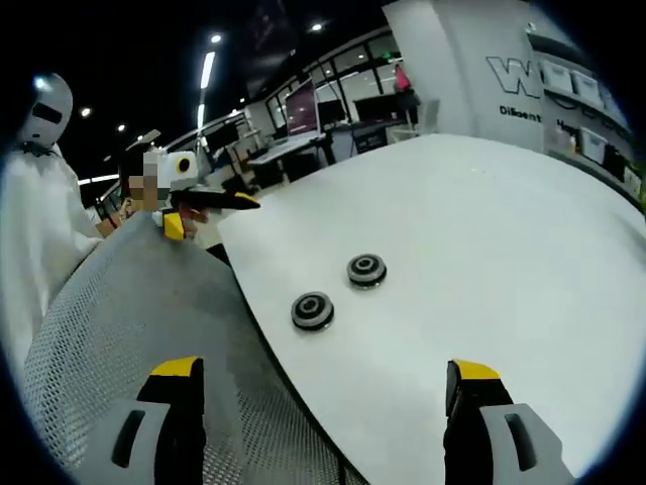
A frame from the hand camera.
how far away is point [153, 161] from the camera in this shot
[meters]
0.21m, roughly.
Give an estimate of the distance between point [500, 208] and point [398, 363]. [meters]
About 0.30m, straight-line.
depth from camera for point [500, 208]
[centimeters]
26cm.
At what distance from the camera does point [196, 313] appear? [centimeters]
Approximately 21cm.
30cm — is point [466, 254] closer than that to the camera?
Yes.
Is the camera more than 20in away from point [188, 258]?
No.
